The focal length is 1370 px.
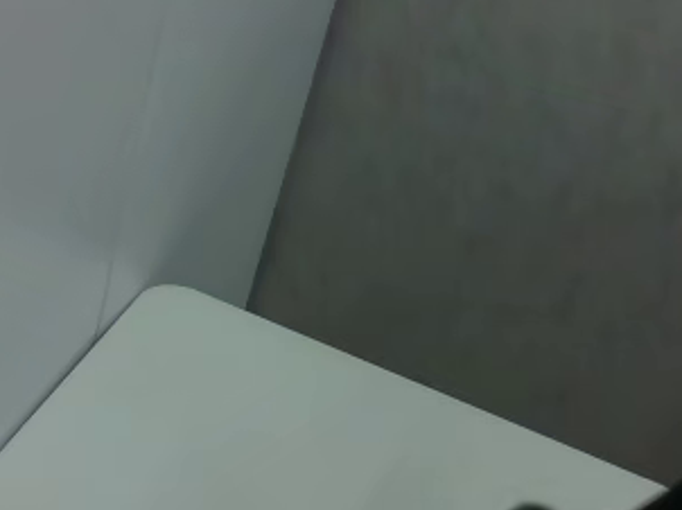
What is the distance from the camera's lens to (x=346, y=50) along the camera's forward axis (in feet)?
3.544

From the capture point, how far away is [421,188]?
3.698 ft

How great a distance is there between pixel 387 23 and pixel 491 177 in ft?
0.486

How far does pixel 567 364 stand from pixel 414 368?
5.14 inches

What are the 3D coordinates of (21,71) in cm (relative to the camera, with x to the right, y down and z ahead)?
(-12.6, -7.3, 53.9)

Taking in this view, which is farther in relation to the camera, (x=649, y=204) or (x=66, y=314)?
(x=649, y=204)

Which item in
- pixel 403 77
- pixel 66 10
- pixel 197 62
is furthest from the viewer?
pixel 403 77

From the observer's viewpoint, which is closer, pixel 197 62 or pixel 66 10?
pixel 66 10

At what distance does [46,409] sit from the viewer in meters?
0.716

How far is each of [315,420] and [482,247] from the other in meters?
0.405

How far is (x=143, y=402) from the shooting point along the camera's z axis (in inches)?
29.26

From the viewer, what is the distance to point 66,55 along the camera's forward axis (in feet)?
1.896

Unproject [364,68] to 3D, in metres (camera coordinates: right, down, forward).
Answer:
(0.017, -0.144, 1.085)

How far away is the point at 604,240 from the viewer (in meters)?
1.115

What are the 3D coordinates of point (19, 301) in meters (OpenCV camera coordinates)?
(-0.149, 0.021, 0.628)

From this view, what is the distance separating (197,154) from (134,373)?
0.492 feet

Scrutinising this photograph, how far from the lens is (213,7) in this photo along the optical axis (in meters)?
0.756

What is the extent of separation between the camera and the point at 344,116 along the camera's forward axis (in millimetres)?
1109

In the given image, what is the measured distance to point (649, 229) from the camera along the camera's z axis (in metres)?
1.102

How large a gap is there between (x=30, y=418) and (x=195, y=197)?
214 millimetres

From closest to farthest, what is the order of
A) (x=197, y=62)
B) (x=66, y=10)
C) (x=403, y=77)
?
(x=66, y=10)
(x=197, y=62)
(x=403, y=77)

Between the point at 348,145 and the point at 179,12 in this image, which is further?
the point at 348,145

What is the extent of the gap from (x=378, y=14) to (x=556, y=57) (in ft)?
0.442
